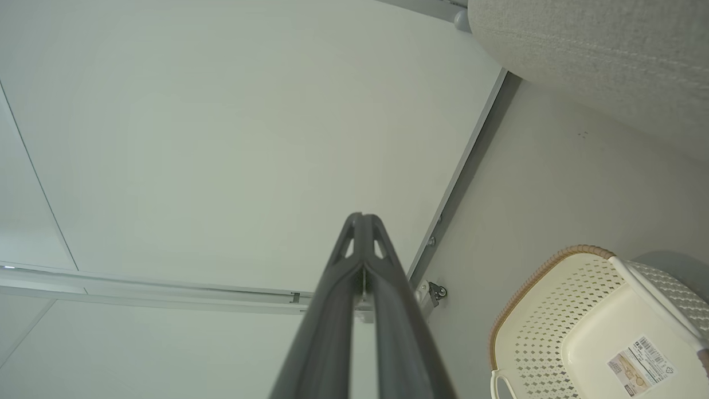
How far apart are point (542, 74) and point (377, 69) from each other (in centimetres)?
43.9

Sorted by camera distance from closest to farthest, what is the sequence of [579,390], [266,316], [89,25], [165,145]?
[579,390] → [89,25] → [165,145] → [266,316]

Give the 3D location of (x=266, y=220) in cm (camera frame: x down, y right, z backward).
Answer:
(6.7, -27.2, -87.5)

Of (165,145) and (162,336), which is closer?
(165,145)

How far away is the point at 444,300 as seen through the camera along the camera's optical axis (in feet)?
3.06

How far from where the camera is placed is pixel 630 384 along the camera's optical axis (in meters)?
0.39

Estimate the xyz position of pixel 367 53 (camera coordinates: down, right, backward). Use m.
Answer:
(-0.334, 0.029, -0.640)

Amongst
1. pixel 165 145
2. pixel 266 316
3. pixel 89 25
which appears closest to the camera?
pixel 89 25

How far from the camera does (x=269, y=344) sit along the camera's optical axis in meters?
0.84

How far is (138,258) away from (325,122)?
0.78 meters

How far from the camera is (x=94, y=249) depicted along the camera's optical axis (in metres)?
0.88

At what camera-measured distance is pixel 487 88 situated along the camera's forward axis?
0.70 m

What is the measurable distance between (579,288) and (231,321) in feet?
2.93

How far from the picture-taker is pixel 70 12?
54.3 centimetres

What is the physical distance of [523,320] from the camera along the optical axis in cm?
46.9

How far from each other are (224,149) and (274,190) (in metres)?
0.17

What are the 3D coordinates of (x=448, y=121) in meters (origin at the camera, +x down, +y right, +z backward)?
(-0.206, 0.248, -0.741)

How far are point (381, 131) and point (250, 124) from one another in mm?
337

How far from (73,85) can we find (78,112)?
66 mm

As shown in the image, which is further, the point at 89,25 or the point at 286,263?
the point at 286,263

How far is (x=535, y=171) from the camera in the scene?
2.076ft

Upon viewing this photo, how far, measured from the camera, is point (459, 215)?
90.4cm

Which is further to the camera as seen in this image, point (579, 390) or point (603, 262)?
point (579, 390)
